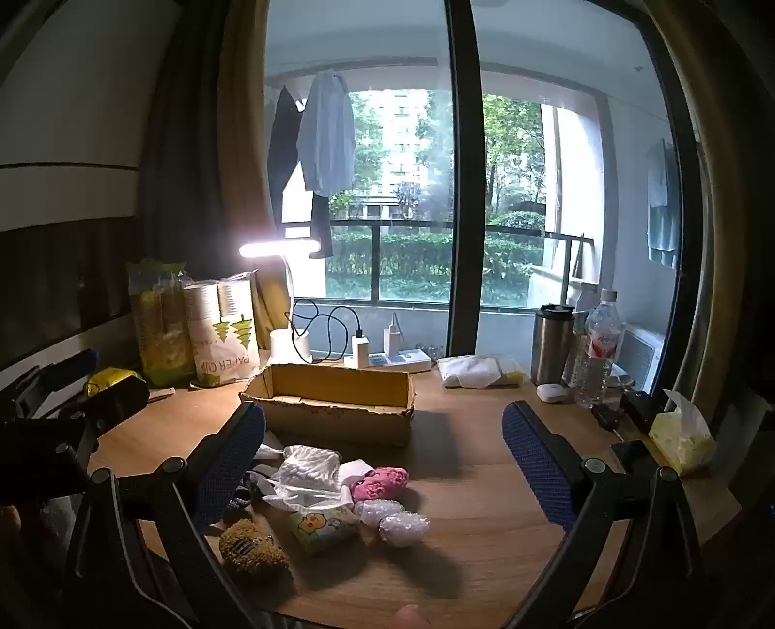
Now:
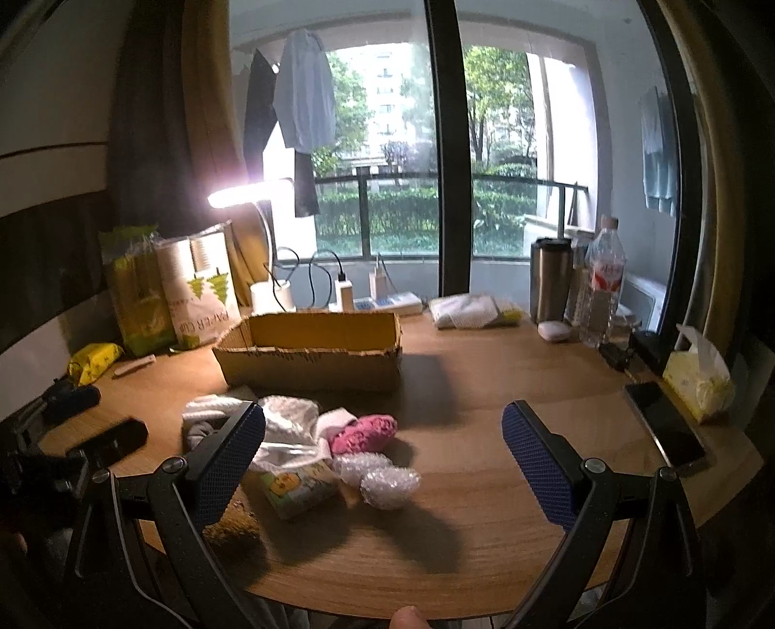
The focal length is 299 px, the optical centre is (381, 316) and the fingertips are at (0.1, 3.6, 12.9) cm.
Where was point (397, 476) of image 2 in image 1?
[411, 520]
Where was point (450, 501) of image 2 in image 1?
[453, 541]
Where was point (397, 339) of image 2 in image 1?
[411, 400]
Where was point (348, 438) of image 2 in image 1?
[367, 486]
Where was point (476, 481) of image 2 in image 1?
[477, 526]
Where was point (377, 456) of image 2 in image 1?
[393, 503]
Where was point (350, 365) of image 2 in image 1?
[368, 421]
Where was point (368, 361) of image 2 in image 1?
[385, 418]
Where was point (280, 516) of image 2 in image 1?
[306, 550]
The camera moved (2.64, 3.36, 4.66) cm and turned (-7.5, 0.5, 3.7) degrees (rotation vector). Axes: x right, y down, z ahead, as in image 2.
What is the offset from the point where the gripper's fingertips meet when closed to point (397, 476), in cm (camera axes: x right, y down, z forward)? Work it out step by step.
In image 1: (411, 520)
Lens distortion: too large to triangulate
Estimated depth ≈ 21.8 cm
Right of the camera ≈ 1.3 cm
Down from the camera ≈ 13.1 cm
Offset = (right, down, depth) - fingertips = (1.3, 13.1, 21.8) - (0.1, 3.6, 12.9) = (1.2, 9.5, 8.9) cm
Between the fingers? no
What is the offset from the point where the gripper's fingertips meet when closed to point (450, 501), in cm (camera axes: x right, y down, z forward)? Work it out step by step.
In image 1: (453, 541)
Lens distortion: too large to triangulate
Estimated depth ≈ 22.9 cm
Right of the camera ≈ 6.2 cm
Down from the camera ≈ 16.8 cm
Offset = (right, down, depth) - fingertips = (6.2, 16.8, 22.9) - (0.1, 3.6, 12.9) = (6.1, 13.2, 10.0) cm
Between the fingers? no
